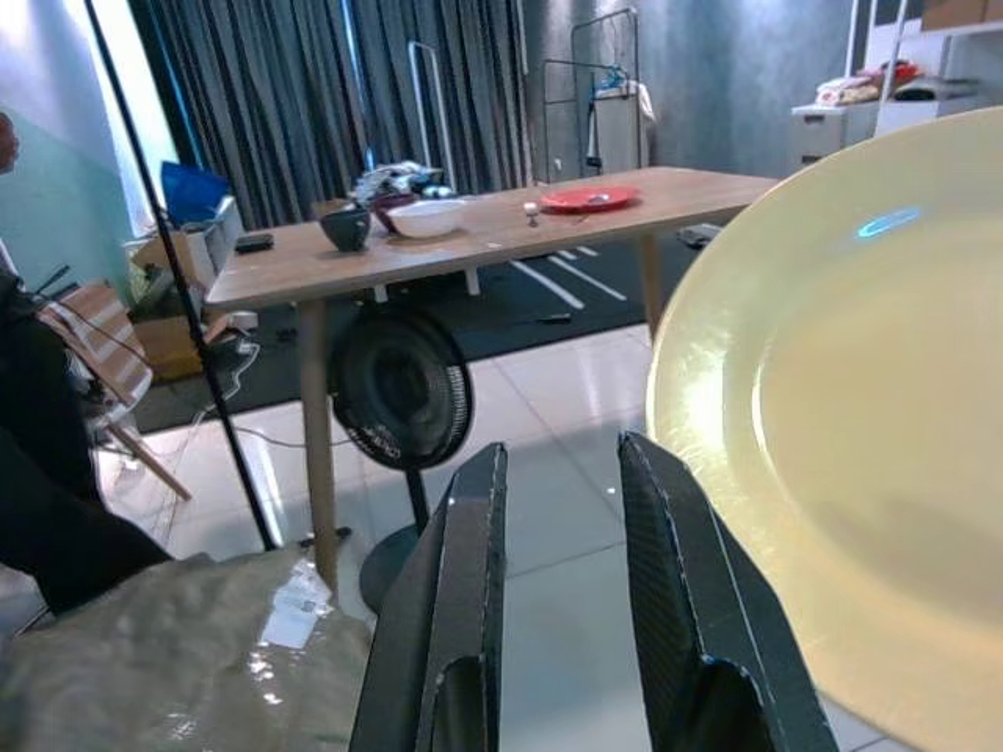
Operator: Using a camera-centered coordinate system with x right, y down, z forward, where is the dark cup, in inches?
Robot: [-10.7, -9.8, 42.5]
